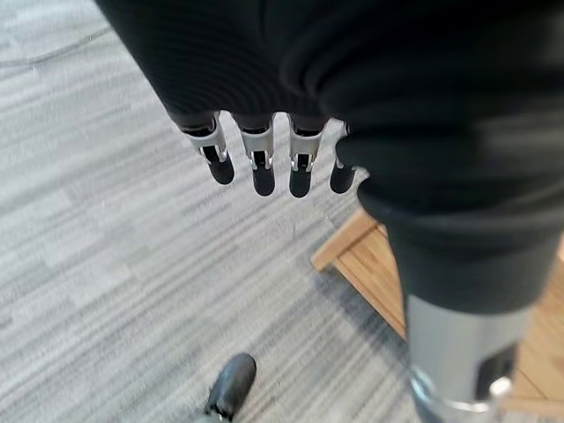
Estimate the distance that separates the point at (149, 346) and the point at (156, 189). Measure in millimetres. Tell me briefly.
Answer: The estimated distance from the point at (156, 189) to the point at (149, 346) is 343 mm.
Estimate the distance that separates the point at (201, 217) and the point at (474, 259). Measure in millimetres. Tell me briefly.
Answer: The estimated distance from the point at (474, 259) to the point at (201, 217) is 637 mm.
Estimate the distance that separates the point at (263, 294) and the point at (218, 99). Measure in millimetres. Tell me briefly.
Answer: The estimated distance from the point at (218, 99) to the point at (263, 294) is 557 mm.
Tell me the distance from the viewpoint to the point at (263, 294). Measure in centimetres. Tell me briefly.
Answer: The camera sees the point at (263, 294) at a depth of 60.5 cm.
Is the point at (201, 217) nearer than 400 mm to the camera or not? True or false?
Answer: False
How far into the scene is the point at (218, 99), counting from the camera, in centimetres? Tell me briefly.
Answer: The distance from the camera to the point at (218, 99) is 8.1 cm.
